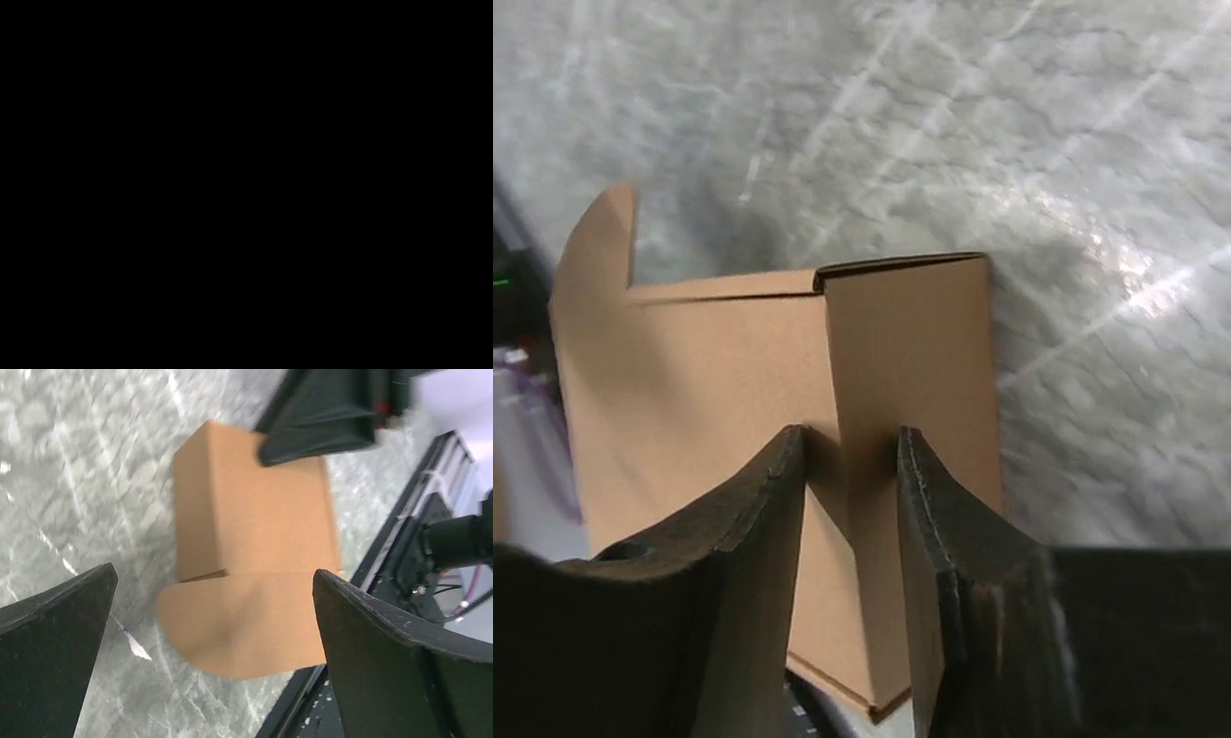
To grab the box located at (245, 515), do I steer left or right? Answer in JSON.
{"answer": "right"}
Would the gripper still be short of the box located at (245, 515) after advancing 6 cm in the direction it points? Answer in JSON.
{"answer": true}
